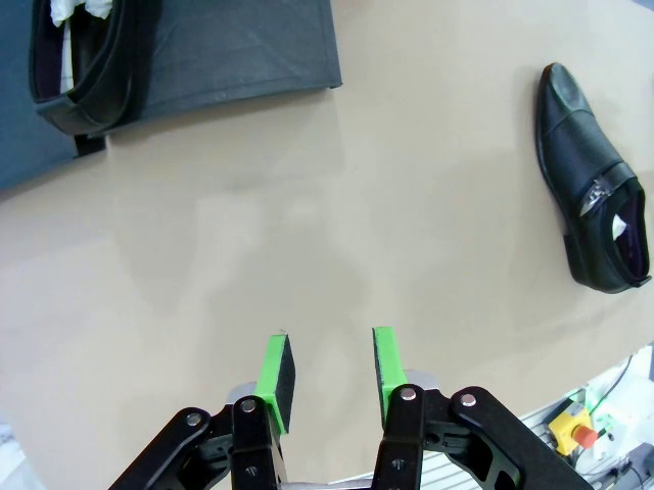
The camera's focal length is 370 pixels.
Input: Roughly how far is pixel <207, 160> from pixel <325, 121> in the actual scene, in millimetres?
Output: 116
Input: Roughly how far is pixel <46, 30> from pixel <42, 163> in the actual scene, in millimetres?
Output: 118
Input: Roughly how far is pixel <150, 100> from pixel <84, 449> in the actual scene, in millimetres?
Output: 388
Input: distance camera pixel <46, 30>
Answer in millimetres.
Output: 169
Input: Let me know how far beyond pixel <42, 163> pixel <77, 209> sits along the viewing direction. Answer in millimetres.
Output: 66
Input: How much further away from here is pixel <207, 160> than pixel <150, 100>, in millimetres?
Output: 74
